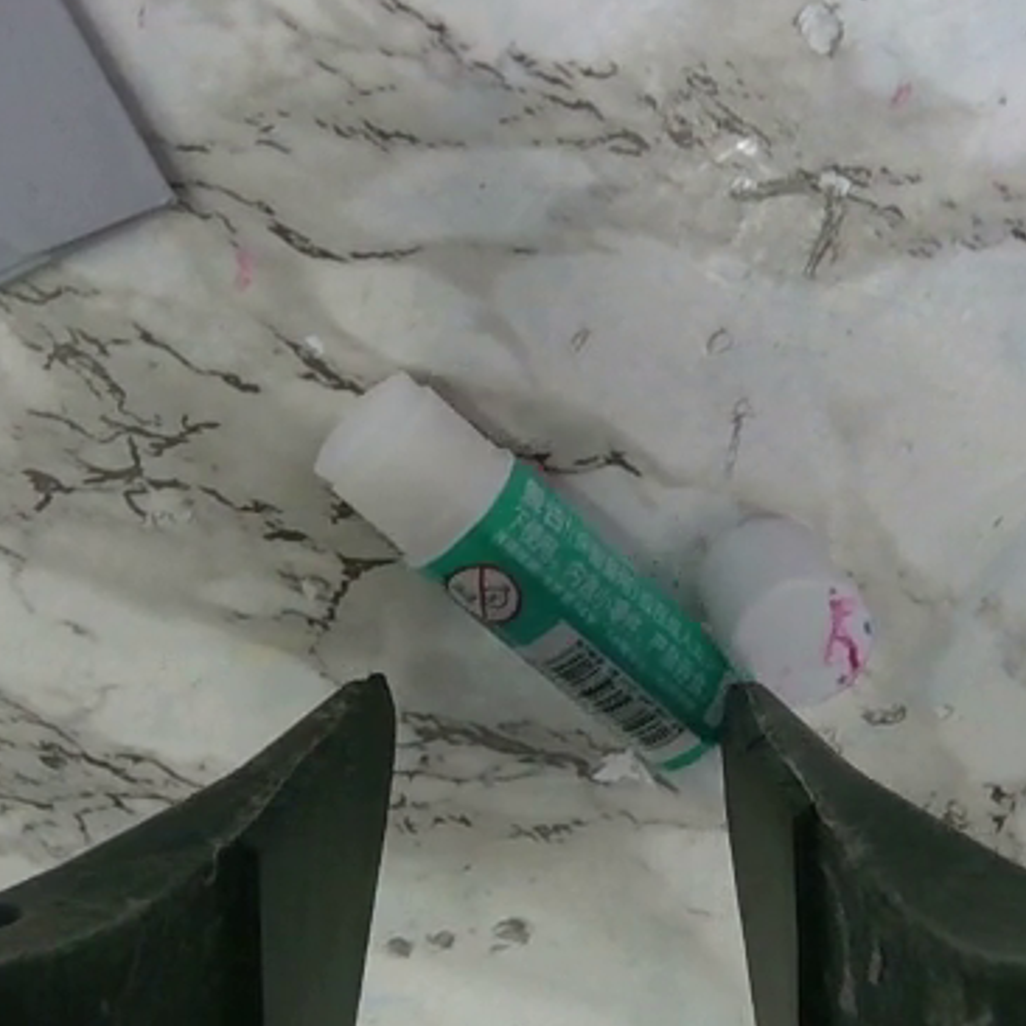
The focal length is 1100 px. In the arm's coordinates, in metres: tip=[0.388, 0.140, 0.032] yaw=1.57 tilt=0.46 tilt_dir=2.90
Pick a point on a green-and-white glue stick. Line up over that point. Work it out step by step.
Green-and-white glue stick: at (564, 598)
Where the gripper would land: (554, 706)
Gap right in the image ≈ 0.002 m
Gap up in the image ≈ 0.017 m
Image right, in the arm's axes = (cos(yaw), sin(yaw)) = (cos(1.57), sin(1.57)) = (0.001, 1.000)
Image up, in the arm's axes = (-sin(yaw), cos(yaw)) = (-1.000, 0.001)
Move = gap right * image right + gap up * image up = 0.002 * (0.001, 1.000) + 0.017 * (-1.000, 0.001) = (-0.017, 0.002) m
New position = tip + move = (0.388, 0.140) + (-0.017, 0.002) = (0.371, 0.142) m
Distance to move = sqrt((-0.017)^2 + 0.002^2) = 0.017 m
Lined up already (within 0.02 m)? 0.017 < 0.02, so yes
